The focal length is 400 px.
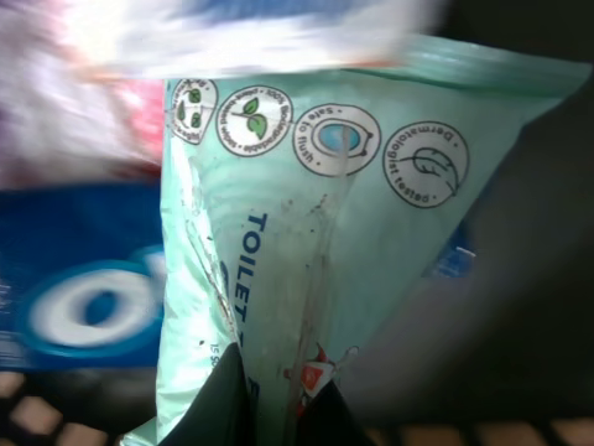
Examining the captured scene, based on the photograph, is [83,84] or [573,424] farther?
[573,424]

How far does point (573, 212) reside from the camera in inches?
6.98

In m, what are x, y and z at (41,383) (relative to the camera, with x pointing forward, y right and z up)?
(0.190, -0.128, -0.080)

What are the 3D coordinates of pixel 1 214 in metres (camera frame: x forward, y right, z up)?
(0.092, -0.072, 0.002)

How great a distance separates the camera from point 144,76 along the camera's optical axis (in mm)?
98

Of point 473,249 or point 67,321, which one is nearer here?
point 67,321

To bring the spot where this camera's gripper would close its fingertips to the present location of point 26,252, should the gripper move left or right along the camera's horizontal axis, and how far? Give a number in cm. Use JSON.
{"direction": "left", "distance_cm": 5.8}

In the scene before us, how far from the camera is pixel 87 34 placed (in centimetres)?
9.2

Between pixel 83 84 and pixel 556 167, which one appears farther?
pixel 556 167

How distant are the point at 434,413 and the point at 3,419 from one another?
206mm

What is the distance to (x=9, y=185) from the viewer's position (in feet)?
0.34

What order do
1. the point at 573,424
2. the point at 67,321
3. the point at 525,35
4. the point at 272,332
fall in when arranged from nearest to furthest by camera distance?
the point at 272,332 < the point at 67,321 < the point at 525,35 < the point at 573,424

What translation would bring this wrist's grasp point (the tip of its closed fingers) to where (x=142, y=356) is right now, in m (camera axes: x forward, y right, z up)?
(0.016, -0.035, -0.004)

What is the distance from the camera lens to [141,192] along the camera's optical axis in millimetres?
103

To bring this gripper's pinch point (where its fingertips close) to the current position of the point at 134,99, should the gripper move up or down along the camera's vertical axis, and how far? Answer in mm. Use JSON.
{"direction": "up", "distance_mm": 65}

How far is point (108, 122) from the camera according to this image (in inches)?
3.94

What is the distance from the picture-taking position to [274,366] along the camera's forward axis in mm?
77

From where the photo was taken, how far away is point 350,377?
0.20 metres

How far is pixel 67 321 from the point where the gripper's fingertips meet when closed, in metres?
0.05

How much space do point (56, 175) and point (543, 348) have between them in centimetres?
21.9

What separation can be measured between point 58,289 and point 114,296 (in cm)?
1.4

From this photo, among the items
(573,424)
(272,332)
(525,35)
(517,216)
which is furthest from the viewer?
(573,424)

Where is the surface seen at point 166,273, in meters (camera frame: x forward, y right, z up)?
(0.104, -0.035, -0.013)

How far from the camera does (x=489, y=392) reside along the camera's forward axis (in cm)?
20.7

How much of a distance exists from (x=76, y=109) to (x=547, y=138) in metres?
0.17

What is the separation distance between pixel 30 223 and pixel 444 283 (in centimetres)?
16.4
